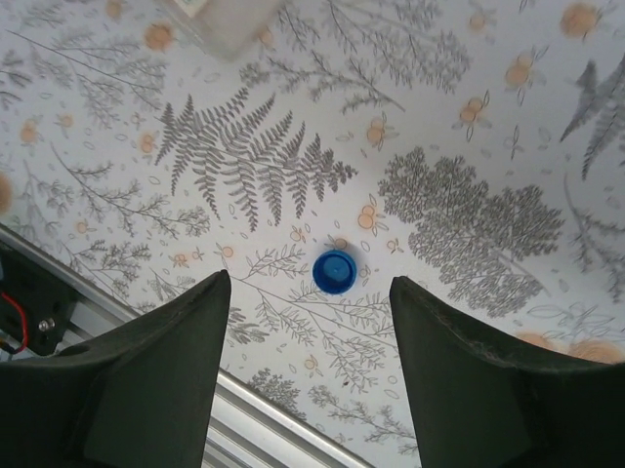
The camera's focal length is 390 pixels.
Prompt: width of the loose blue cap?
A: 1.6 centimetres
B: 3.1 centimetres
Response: B

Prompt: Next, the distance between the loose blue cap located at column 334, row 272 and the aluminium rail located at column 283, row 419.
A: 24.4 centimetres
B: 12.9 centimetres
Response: B

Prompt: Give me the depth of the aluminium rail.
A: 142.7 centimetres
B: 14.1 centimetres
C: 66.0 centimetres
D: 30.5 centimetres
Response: D

